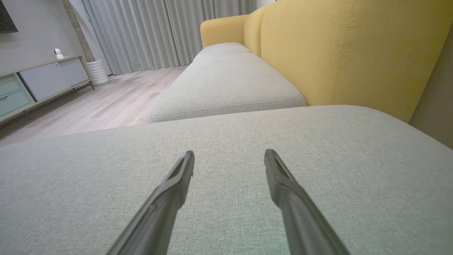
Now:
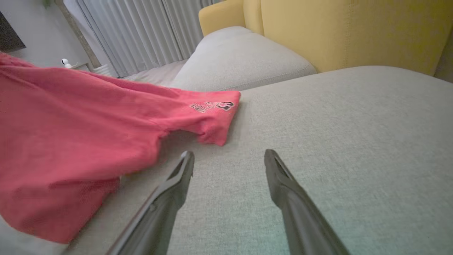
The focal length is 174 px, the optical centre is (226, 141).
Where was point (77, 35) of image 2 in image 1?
[74, 27]
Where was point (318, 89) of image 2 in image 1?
[305, 125]
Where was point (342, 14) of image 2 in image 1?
[334, 55]
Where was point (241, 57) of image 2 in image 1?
[237, 77]
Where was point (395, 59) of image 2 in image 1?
[378, 101]
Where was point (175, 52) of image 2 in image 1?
[173, 58]
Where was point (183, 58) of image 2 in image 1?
[180, 65]
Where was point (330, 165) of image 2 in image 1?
hidden
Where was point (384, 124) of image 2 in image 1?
[361, 172]
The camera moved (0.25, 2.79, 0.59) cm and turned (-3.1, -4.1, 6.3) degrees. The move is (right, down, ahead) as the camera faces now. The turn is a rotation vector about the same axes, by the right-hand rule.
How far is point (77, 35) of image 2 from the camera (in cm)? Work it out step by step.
Same point in image 1: (74, 27)
Lens distortion: too large to triangulate
Depth by eye ≈ 252.6 cm
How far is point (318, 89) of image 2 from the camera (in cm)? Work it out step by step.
Same point in image 1: (305, 125)
Lens distortion: small
Without the rotation = (305, 125) rotated by (3.1, 4.1, -6.3) degrees = (318, 105)
Shift in y = 105 − 89 = 16 px
Pixels from centre = 105 − 141 = -36 px
Depth = (focal length × move down − pixels from centre × move ahead) / shift = (174 × 2.79 − (-36) × 0.59) / 16 = (485.46 − (-21.24)) / 16 = 506.7 / 16 = 31.7 cm
